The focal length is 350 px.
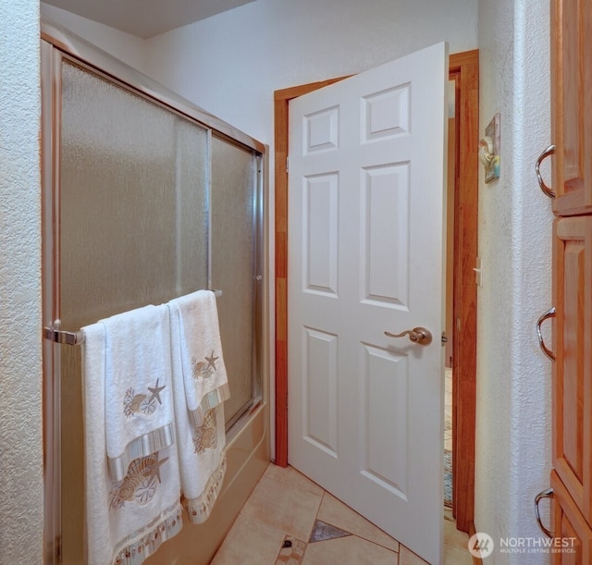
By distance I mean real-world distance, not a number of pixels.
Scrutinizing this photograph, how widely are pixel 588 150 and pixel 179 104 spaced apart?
42.4 inches

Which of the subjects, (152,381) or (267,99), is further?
(267,99)

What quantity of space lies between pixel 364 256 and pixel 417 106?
1.87ft

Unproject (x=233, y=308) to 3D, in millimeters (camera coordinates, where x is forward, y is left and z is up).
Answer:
(1560, 280, -116)

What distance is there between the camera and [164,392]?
91cm

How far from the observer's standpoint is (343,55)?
61.5 inches

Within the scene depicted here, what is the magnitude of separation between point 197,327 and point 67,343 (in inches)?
15.2

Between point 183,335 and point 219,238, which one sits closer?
point 183,335

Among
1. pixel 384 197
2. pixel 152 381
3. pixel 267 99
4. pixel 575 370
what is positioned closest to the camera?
pixel 575 370

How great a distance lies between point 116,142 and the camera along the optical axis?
0.93 m

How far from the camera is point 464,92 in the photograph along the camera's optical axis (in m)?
1.31

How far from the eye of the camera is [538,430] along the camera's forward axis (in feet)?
2.67

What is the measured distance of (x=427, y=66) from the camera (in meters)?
1.20

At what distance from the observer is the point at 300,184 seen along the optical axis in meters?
1.64

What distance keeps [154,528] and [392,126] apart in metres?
1.47

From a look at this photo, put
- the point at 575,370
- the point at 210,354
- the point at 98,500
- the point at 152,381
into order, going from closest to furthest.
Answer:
1. the point at 575,370
2. the point at 98,500
3. the point at 152,381
4. the point at 210,354

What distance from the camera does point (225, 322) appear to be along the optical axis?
4.91 ft

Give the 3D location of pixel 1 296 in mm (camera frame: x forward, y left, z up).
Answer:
(531, 450, -21)

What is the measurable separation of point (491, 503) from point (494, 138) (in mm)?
1107

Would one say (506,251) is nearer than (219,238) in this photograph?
Yes

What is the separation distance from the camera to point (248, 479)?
160 centimetres

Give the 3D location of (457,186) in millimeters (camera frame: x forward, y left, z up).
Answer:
(1366, -635, 378)

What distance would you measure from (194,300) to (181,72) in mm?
1533
